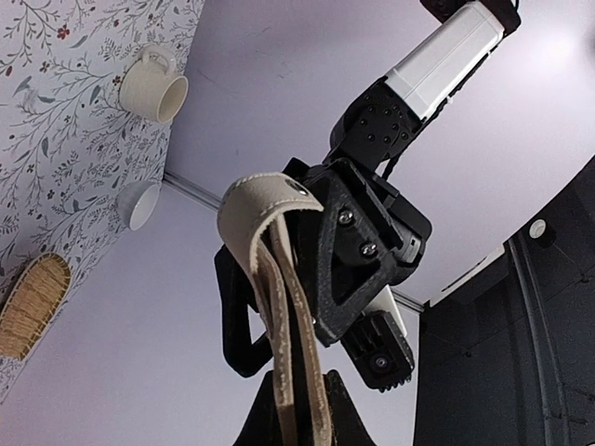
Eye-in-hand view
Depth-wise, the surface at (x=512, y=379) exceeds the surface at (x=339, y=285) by 154.0 cm.
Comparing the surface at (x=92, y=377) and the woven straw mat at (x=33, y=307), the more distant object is the surface at (x=92, y=377).
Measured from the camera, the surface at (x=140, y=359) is 58.6 cm away.
